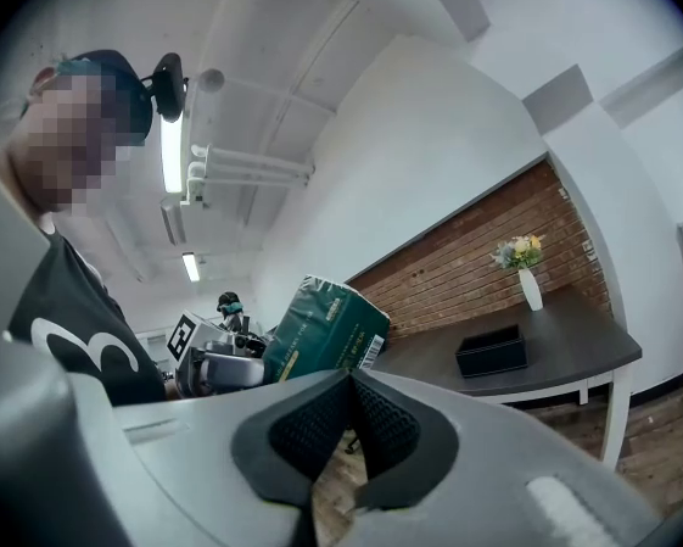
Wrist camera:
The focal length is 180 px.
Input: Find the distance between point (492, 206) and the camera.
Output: about 829 millimeters
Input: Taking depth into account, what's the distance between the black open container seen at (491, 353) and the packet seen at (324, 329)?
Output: about 514 millimeters
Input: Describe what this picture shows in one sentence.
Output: A wide-angle view over a gripper shows a person in a dark top and cap on the left, a green package in the middle, and a dark-topped table with a black box and a vase of flowers by a brick wall on the right.
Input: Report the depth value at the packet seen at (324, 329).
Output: about 140 millimeters
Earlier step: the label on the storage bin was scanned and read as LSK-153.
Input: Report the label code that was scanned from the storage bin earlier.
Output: The scanned label code was LSK-153.
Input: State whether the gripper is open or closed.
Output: The gripper is closed, with its jaw tips together.
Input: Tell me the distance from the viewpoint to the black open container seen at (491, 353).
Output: about 383 millimeters
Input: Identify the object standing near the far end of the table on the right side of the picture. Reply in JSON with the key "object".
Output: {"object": "white vase with flowers"}
